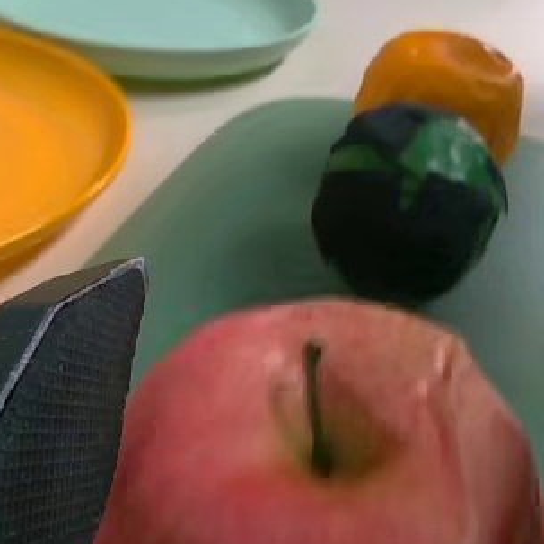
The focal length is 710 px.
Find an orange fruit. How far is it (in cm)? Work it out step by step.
Location: (449, 70)
Opposite edges: (372, 61), (522, 112)
Span in pixels = sqrt((522 - 372)**2 + (112 - 61)**2) = 158 px
Actual span ~ 6.1 cm
Distance from the camera = focal length * actual span / span in pixels = 710 * 6.1 / 158 = 27.4 cm
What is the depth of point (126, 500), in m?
0.091
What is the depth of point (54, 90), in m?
0.302
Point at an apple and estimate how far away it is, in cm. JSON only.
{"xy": [325, 489], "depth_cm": 9.2}
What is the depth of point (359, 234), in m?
0.197
